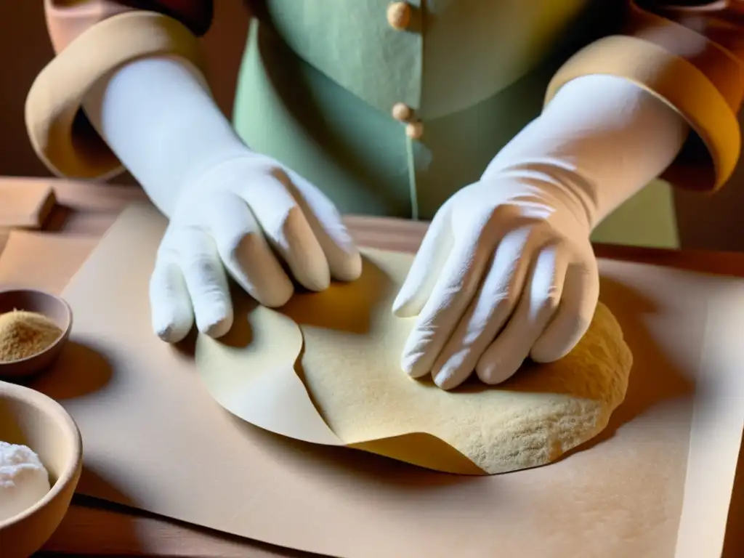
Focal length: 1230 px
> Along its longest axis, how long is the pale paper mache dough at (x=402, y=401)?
around 25.5 centimetres
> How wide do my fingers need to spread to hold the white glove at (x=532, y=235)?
Around 10.4 centimetres across.
